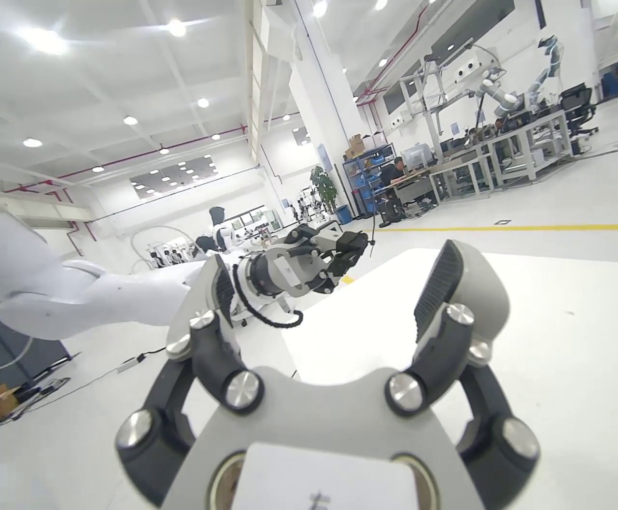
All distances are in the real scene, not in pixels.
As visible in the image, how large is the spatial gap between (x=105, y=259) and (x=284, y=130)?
19.864 feet

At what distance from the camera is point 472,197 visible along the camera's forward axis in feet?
10.87

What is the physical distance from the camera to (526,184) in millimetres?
2888

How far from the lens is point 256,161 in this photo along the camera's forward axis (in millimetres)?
6933

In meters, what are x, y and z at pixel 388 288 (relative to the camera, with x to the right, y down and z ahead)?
(0.183, 0.150, 0.645)

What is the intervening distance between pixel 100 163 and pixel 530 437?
840.3 centimetres

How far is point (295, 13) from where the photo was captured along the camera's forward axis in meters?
3.73

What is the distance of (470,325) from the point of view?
6.9 centimetres

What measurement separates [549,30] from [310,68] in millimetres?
4578

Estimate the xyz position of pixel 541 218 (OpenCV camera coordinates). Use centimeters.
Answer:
(194.2, -18.1, 194.9)

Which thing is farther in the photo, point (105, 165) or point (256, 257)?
point (105, 165)

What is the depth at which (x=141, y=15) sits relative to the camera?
126.75 inches

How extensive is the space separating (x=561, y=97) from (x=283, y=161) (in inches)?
243.03

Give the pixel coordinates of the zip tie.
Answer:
(373, 230)

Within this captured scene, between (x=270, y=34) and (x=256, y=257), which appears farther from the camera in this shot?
(x=270, y=34)

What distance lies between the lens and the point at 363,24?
4.43m

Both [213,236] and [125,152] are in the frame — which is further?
[125,152]

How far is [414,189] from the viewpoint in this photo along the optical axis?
12.589 feet
